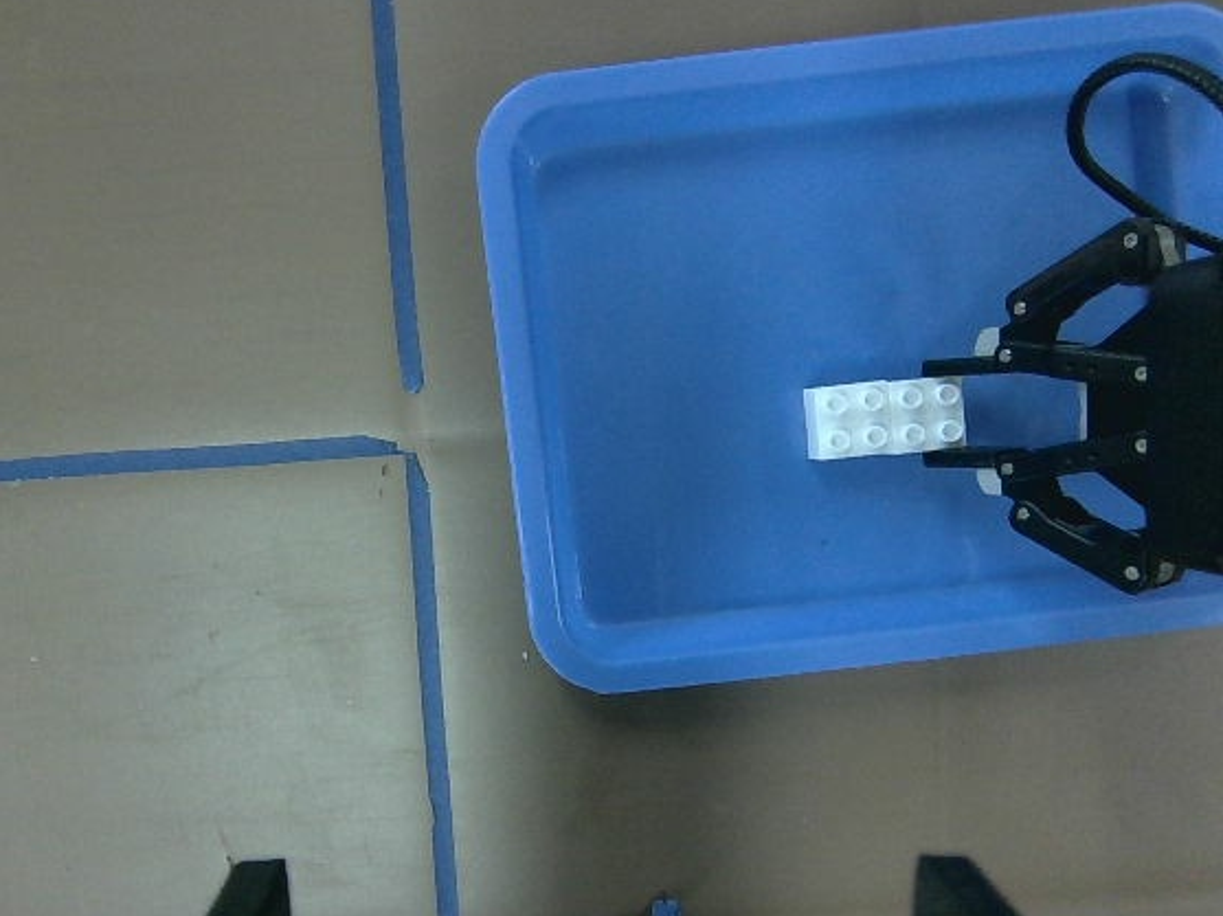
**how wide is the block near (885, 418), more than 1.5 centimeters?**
Yes.

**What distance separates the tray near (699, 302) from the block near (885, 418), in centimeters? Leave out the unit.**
9.7

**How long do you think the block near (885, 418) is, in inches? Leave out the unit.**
2.7

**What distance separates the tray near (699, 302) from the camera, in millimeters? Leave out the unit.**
463

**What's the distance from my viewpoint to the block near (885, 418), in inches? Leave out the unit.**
17.6

